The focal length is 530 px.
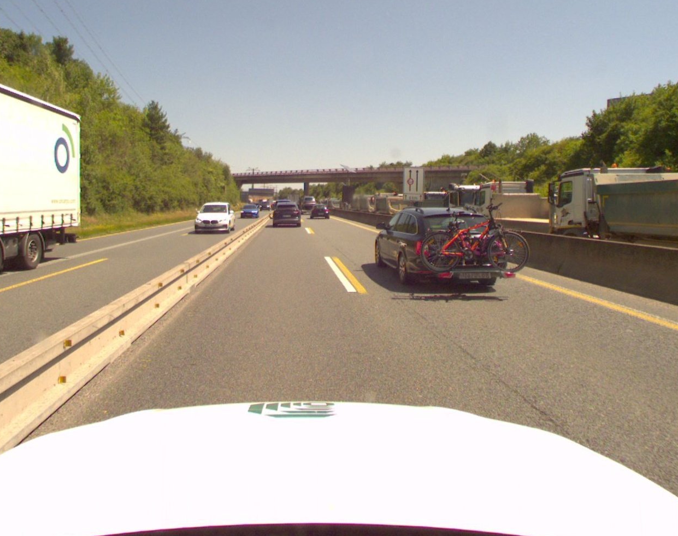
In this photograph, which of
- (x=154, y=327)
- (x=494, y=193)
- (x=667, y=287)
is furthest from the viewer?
(x=494, y=193)

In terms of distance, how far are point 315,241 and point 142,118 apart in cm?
5230

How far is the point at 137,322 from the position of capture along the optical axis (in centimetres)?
609

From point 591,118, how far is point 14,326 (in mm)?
71146

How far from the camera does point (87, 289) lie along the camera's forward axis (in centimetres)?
933

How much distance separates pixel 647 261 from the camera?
9.57 metres

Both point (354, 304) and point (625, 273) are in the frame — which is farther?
point (625, 273)

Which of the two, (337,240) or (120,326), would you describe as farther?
(337,240)

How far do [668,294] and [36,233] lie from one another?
511 inches

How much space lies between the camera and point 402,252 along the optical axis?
10112 mm

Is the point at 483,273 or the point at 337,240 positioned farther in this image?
the point at 337,240

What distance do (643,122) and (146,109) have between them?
193 ft

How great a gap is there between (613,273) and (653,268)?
986mm

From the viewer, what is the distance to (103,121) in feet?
150

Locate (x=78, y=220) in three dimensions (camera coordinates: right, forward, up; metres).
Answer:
(-7.45, 14.26, 1.31)

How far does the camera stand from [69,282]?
392 inches

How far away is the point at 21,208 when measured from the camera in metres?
11.1

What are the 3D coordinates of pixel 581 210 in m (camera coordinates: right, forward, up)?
(7.06, 16.51, 1.77)

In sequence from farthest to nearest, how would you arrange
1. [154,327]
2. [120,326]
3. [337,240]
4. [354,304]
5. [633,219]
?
1. [337,240]
2. [633,219]
3. [354,304]
4. [154,327]
5. [120,326]

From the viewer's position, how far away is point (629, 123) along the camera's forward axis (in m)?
58.3

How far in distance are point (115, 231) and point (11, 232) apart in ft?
59.1

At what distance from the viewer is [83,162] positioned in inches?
571

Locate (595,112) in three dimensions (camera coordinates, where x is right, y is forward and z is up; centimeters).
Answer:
(3051, 6603, 1875)
